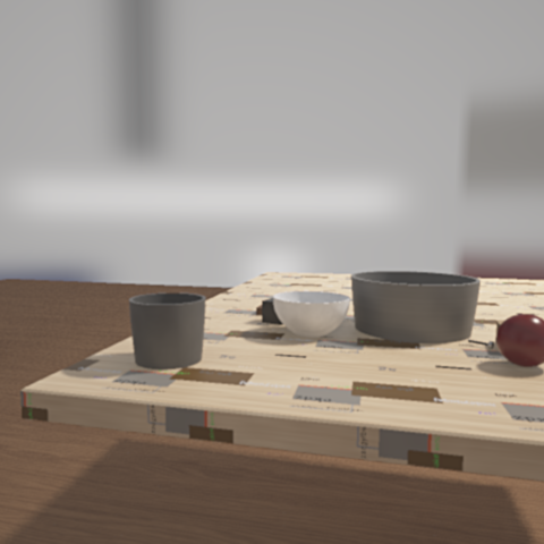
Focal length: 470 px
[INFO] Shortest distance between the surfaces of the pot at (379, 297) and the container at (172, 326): 8.9 in
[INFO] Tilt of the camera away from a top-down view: 84°
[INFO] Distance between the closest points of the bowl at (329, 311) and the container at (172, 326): 4.7 in
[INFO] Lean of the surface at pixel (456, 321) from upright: 7°
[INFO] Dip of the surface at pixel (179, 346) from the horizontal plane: 85°
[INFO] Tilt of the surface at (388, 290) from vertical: 4°
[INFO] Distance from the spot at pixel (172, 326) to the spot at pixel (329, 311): 8.3 in
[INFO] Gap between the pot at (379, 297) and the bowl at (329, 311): 0.5 in
